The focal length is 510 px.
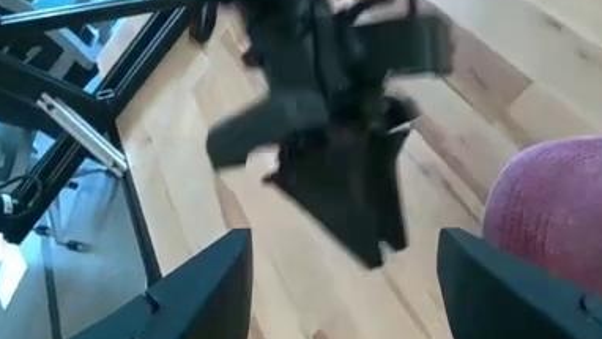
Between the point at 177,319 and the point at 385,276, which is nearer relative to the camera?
the point at 177,319

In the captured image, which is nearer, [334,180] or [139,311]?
[139,311]

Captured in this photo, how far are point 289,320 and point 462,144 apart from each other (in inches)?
8.29

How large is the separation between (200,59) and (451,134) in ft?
1.30

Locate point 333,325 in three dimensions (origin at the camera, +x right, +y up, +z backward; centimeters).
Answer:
(2.6, -12.7, -41.7)

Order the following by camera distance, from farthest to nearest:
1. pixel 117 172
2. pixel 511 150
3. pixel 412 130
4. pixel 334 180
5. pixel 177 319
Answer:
pixel 117 172 → pixel 412 130 → pixel 511 150 → pixel 334 180 → pixel 177 319

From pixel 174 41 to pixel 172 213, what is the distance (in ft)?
0.91

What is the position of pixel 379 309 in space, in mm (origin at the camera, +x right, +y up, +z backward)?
(60, -108, -395)

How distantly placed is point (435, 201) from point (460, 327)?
12.15 inches

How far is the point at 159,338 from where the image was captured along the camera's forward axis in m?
0.06

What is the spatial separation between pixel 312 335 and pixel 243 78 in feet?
1.03

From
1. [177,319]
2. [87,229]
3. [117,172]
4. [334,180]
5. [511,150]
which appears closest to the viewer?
[177,319]

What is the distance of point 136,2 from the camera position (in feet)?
2.25

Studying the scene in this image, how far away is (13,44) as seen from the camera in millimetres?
655

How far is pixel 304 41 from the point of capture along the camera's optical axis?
27.5 centimetres

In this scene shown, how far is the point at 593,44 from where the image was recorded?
0.35 metres

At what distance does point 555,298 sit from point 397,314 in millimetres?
327

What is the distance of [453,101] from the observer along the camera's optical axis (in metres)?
0.41

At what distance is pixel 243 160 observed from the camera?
233 millimetres

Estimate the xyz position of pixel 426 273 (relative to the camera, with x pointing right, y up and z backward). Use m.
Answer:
(0.093, -0.077, -0.380)

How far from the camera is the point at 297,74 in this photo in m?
0.28

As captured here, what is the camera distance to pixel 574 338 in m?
0.06
